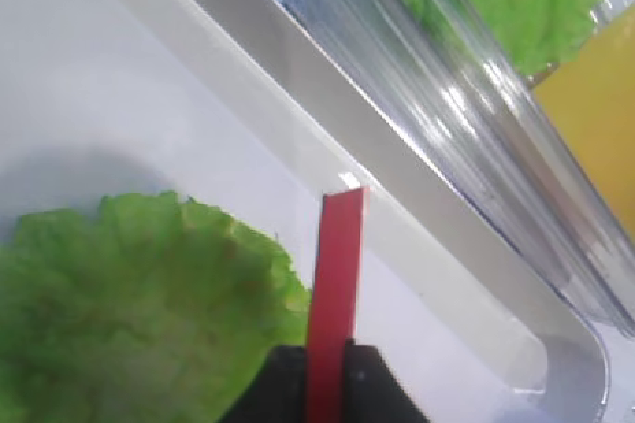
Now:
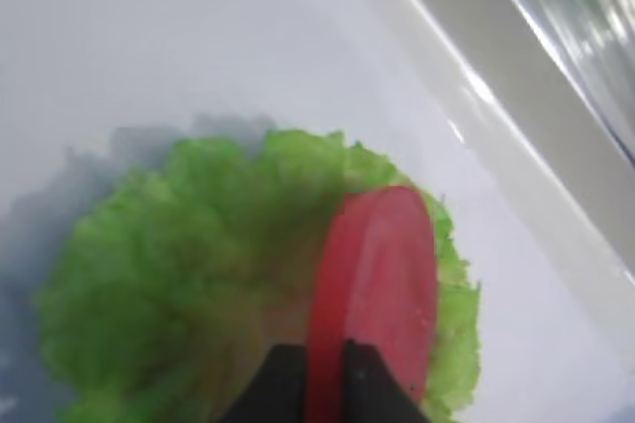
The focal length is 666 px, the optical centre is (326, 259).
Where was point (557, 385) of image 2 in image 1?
[437, 398]
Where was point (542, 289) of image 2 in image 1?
[413, 313]
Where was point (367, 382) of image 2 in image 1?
on the gripper
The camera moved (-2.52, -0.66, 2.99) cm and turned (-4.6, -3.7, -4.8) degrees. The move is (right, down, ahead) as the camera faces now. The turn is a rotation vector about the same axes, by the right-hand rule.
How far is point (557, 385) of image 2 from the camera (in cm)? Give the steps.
In image 1: (437, 398)
Lens distortion: small
Corrected for the turn = (437, 398) rotated by (4.6, 3.7, 4.8) degrees = (470, 355)
Parallax in x = 470 − 557 = -87 px
Pixels from centre = 470 − 326 = 144 px
Depth = (focal length × move right − pixels from centre × move ahead) / parallax = (666 × (-2.52) − 144 × 2.99) / (-87) = (-1678.32 − 430.56) / (-87) = -2108.88 / (-87) = 24.2 cm
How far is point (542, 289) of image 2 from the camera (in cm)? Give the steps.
In image 1: (413, 313)
Lens distortion: small
Corrected for the turn = (413, 313) rotated by (4.6, 3.7, 4.8) degrees = (454, 269)
Parallax in x = 454 − 542 = -88 px
Pixels from centre = 454 − 326 = 128 px
Depth = (focal length × move right − pixels from centre × move ahead) / parallax = (666 × (-2.52) − 128 × 2.99) / (-88) = (-1678.32 − 382.72) / (-88) = -2061.04 / (-88) = 23.4 cm
